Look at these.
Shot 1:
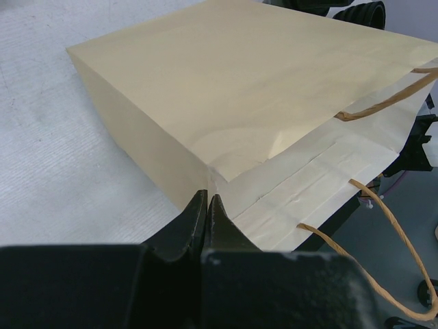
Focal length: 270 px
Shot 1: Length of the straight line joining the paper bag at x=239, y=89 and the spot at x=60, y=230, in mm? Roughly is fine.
288 mm
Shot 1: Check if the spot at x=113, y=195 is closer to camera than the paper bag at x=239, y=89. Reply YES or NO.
NO
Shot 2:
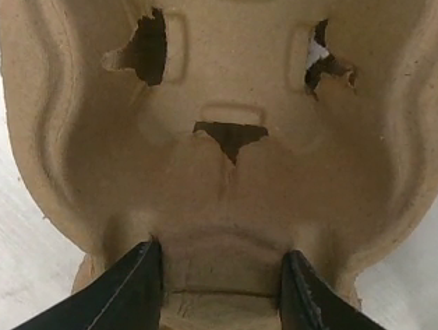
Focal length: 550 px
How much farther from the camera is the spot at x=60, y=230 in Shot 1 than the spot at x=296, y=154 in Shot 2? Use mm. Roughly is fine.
184 mm
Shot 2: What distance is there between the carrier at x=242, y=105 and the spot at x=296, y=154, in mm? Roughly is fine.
19 mm
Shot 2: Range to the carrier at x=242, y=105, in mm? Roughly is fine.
141 mm
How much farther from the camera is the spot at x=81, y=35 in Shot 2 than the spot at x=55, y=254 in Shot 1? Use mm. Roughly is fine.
86 mm
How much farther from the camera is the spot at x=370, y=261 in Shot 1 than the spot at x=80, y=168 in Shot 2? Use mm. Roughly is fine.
433 mm
